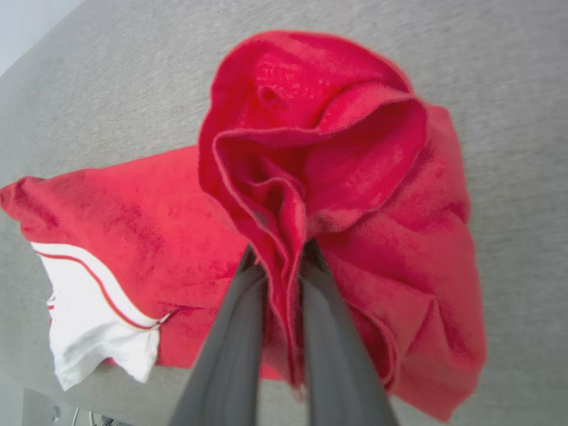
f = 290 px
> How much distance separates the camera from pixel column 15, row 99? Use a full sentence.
From the viewpoint of this photo, pixel column 15, row 99 is 39.1 cm away.
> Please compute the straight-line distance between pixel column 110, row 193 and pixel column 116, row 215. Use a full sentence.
The distance separating pixel column 110, row 193 and pixel column 116, row 215 is roughly 2.2 cm.
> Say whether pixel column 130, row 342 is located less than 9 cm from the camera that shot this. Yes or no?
No.
